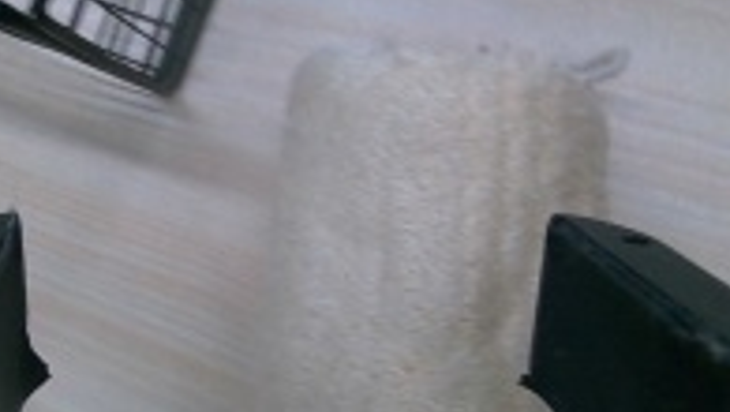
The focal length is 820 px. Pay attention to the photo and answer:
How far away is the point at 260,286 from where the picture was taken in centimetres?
20.0

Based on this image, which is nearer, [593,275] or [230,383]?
[593,275]

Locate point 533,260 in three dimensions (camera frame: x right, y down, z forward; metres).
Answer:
(0.028, 0.009, 0.149)

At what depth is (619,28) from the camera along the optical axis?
7.75 inches

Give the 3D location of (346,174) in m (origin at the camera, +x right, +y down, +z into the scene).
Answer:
(-0.004, -0.006, 0.148)

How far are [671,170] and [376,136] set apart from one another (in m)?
0.081

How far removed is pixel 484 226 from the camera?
0.480 feet

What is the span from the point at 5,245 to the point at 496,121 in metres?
0.087

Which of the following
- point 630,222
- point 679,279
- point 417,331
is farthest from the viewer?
point 630,222

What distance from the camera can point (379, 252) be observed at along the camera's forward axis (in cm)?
14.7

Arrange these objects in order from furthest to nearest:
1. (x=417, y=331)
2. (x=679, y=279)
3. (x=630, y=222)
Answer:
(x=630, y=222)
(x=417, y=331)
(x=679, y=279)

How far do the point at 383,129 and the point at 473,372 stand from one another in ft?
0.147

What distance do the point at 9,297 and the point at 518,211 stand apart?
89 millimetres

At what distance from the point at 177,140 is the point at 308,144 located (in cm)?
6.5

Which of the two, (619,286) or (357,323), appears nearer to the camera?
(619,286)

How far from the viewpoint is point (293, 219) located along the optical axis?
0.153 meters

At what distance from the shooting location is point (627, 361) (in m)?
0.087

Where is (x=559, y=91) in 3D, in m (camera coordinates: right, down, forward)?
(0.033, -0.020, 0.149)

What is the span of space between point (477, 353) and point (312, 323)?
0.095 ft

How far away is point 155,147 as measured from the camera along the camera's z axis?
205 mm

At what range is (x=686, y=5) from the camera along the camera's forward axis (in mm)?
196

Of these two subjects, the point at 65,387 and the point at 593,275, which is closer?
the point at 593,275

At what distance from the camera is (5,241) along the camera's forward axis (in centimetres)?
8.9
